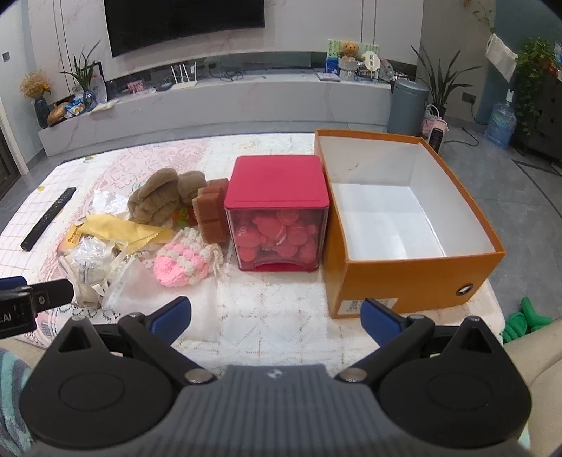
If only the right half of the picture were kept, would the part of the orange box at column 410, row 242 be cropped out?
no
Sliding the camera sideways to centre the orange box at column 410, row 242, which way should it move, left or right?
right
